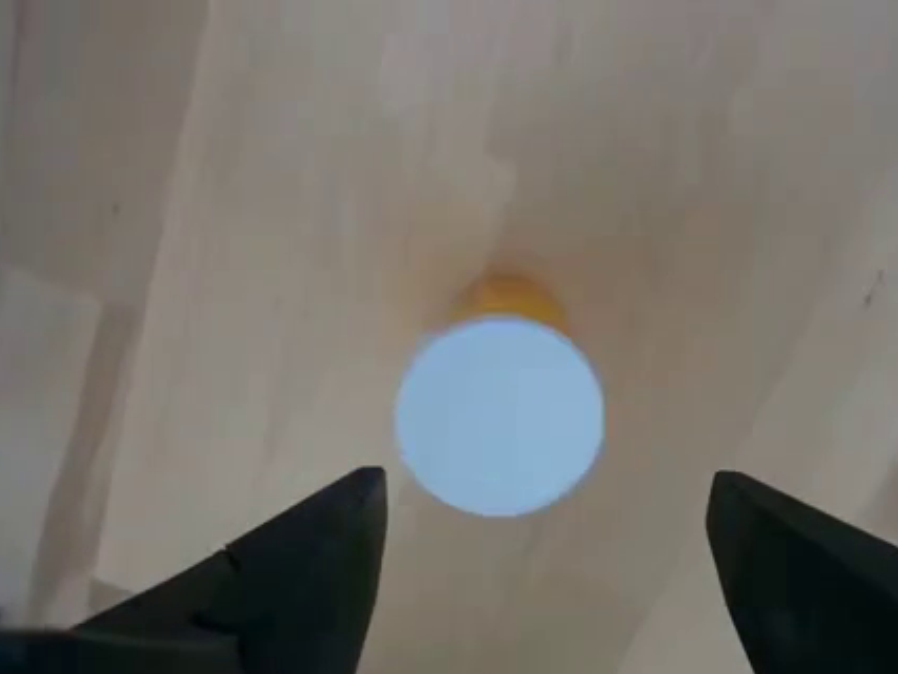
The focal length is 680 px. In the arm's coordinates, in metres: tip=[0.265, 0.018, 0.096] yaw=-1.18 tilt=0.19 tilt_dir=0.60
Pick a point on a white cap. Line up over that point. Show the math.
White cap: pixel (500, 413)
Going straight down, the gripper lands at: (543, 445)
Offset right in the picture ≈ -0.009 m
Offset up in the picture ≈ 0.007 m
Picture right, in the arm's axes = (cos(yaw), sin(yaw)) = (cos(-1.18), sin(-1.18)) = (0.381, -0.925)
Picture up, in the arm's axes = (-sin(yaw), cos(yaw)) = (0.925, 0.381)
Move = offset right × picture right + offset up × picture up = -0.009 × (0.381, -0.925) + 0.007 × (0.925, 0.381) = (0.003, 0.011) m
Goal = tip + move = (0.265, 0.018) + (0.003, 0.011) = (0.268, 0.029) m
Length of the move = √(0.003² + 0.011²) = 0.011 m
Lined up to begin with (within 0.02 m)? 0.011 < 0.02, so yes
